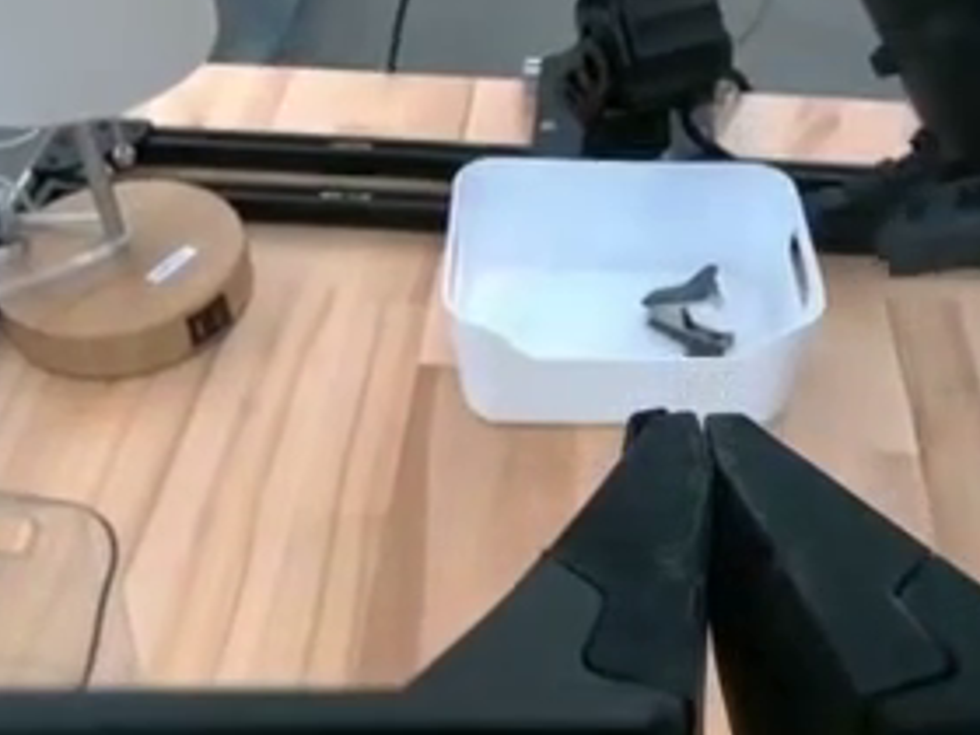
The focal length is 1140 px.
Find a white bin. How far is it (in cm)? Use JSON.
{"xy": [579, 232], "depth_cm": 67.8}
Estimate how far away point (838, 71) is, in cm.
257.3
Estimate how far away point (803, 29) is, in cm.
270.4
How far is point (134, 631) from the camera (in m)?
0.511
